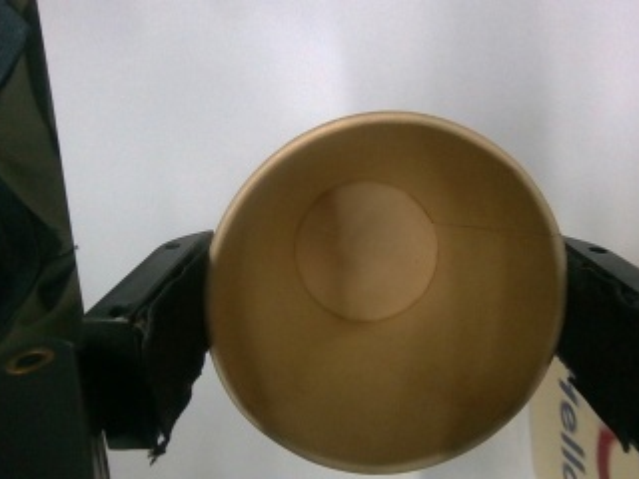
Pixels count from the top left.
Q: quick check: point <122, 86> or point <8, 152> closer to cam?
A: Point <122, 86>
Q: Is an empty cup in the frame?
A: Yes
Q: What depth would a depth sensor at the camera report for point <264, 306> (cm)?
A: 11.2 cm
